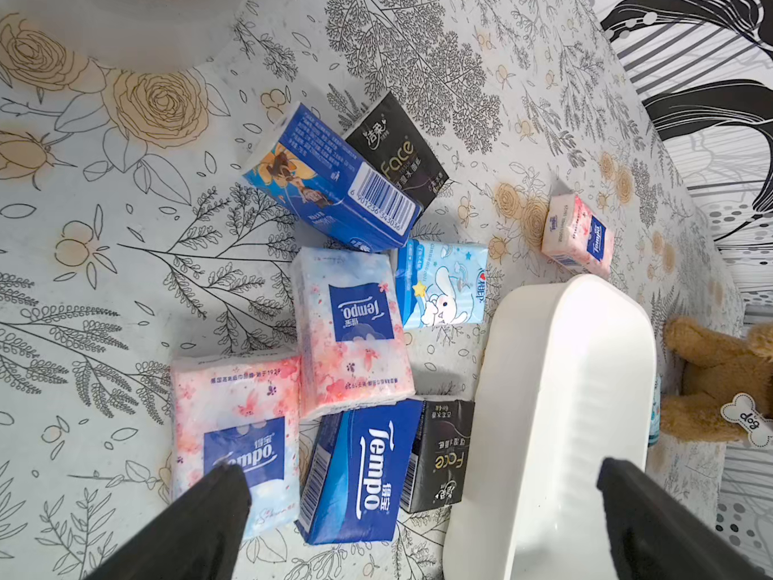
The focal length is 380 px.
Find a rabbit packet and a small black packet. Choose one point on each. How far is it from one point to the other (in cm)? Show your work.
Rabbit packet: at (440, 272), depth ≈ 23.5 cm
Small black packet: at (384, 138), depth ≈ 21.7 cm
Difference across the image ≈ 7.9 cm
Depth difference = 23.5 − 21.7 = 1.8 cm
Total distance = √(difference across the image² + depth difference²) = √(7.9² + 1.8²) = 8.1 cm
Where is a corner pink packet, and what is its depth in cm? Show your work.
Pixel: (350, 334)
Opposite edges: (348, 251), (357, 407)
Size in the image = √((357 − 348)² + (407 − 251)²) = 156 px
Physical size ≈ 7.3 cm
Distance = focal length × physical size / size in the image = 380 × 7.3 / 156 = 17.8 cm
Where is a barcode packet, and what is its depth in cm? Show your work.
Pixel: (309, 168)
Opposite edges: (270, 138), (397, 247)
Size in the image = √((397 − 270)² + (247 − 138)²) = 167 px
Physical size ≈ 7.4 cm
Distance = focal length × physical size / size in the image = 380 × 7.4 / 167 = 16.8 cm
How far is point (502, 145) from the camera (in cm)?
31.3
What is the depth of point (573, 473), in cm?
34.5
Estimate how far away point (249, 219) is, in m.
0.20
